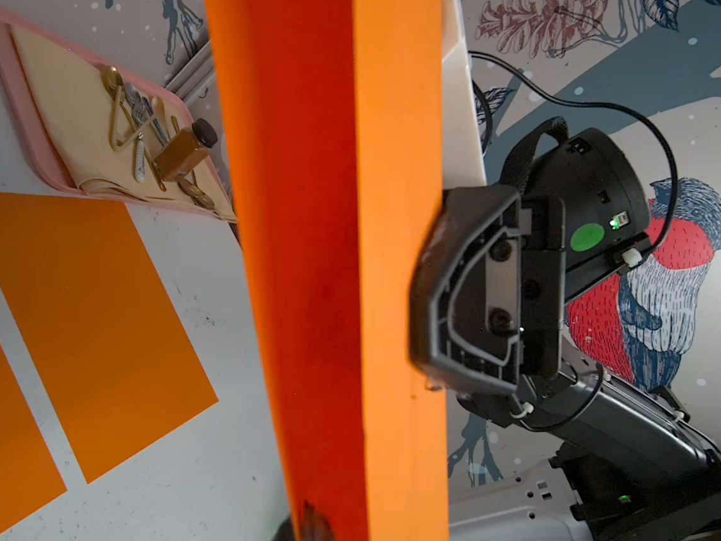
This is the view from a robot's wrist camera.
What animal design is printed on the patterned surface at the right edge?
A red, white and blue bird

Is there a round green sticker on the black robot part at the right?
Yes, there is a round green sticker on it.

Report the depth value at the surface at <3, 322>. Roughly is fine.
0.35 m

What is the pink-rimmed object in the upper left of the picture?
It is a pink tray lined with a cream-coloured cloth and holding small items.

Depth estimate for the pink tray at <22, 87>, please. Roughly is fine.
0.50 m

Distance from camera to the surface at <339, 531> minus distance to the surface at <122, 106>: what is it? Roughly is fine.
-0.55 m

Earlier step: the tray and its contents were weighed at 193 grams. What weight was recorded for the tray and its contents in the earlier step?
The recorded weight was 193 grams.

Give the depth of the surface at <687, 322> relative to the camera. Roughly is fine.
0.69 m

